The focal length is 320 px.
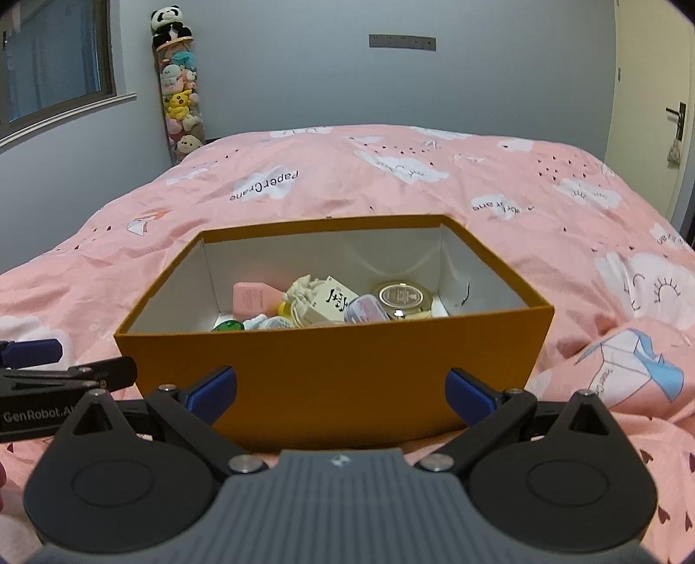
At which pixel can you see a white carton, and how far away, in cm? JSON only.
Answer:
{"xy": [330, 304], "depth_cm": 33.4}

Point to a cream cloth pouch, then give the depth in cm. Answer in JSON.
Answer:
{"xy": [306, 292], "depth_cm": 33.5}

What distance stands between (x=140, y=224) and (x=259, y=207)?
24.9 centimetres

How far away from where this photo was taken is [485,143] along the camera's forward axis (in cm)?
104.6

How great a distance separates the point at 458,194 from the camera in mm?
680

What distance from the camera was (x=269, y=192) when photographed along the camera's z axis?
0.678 meters

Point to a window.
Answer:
[52,78]

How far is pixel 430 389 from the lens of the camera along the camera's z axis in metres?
0.200

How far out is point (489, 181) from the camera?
0.756 m

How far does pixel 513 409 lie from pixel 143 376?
0.204m

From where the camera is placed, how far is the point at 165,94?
1649mm

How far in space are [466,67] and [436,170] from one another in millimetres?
1520

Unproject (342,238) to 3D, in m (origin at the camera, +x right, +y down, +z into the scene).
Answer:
(0.000, -0.060, 0.371)

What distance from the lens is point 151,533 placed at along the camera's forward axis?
0.033 m

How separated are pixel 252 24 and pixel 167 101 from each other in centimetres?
76.6

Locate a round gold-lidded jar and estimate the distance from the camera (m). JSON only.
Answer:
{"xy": [401, 296], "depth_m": 0.375}

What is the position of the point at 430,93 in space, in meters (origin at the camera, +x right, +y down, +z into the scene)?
(0.568, -1.290, 1.778)

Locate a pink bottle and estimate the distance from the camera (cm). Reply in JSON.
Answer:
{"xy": [249, 300], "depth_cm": 35.6}

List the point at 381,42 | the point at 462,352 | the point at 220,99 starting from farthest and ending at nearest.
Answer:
1. the point at 220,99
2. the point at 381,42
3. the point at 462,352

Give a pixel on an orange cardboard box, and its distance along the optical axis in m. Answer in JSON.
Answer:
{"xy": [339, 386], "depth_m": 0.191}

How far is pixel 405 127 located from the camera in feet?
3.941

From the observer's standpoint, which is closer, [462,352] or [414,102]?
[462,352]

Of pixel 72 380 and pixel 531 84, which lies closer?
pixel 72 380
